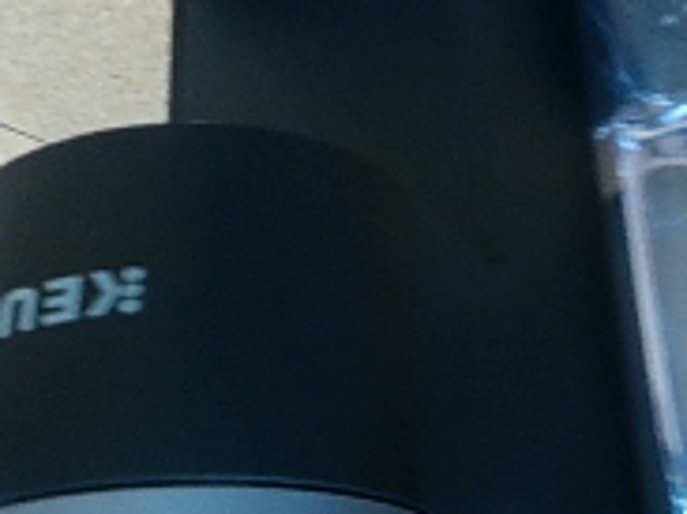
the spot at column 80, row 69 depth (from camera): 20.8 in
the spot at column 388, row 328 z distance from camera: 9.3 in
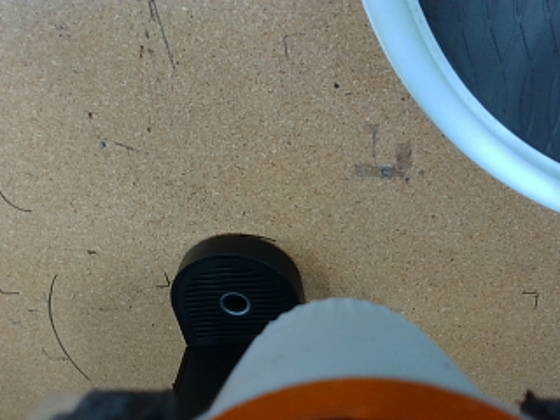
the spot at column 541, row 97 depth (from camera): 7.9 in
the spot at column 112, row 69 z distance from camera: 15.7 in
